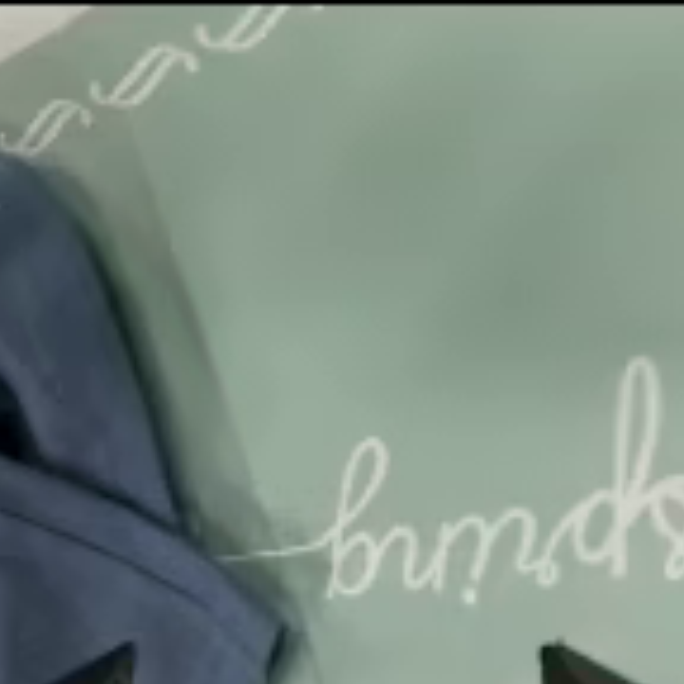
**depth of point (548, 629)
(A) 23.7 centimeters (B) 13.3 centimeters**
(A) 23.7 centimeters

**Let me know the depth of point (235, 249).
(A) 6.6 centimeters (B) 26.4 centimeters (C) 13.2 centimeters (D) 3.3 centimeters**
(B) 26.4 centimeters

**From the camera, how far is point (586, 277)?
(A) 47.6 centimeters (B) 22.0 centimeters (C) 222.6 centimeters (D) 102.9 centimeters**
(B) 22.0 centimeters

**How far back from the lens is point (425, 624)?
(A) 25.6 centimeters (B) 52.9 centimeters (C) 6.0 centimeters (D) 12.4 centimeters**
(A) 25.6 centimeters

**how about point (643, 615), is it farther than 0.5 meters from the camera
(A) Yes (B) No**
(B) No

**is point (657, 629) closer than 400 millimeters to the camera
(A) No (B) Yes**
(B) Yes

